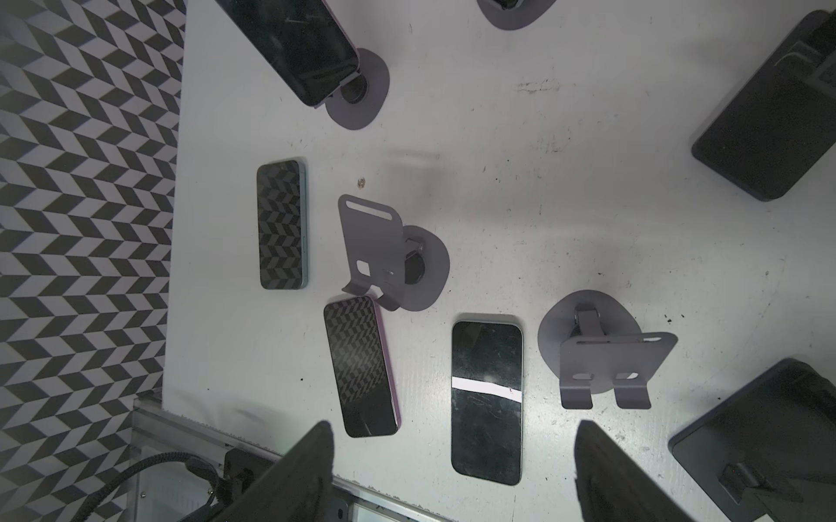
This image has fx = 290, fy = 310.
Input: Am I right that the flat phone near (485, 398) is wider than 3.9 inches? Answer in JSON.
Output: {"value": false}
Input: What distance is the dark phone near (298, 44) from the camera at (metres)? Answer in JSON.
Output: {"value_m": 0.262}
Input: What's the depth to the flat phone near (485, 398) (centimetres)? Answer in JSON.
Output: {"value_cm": 28.8}
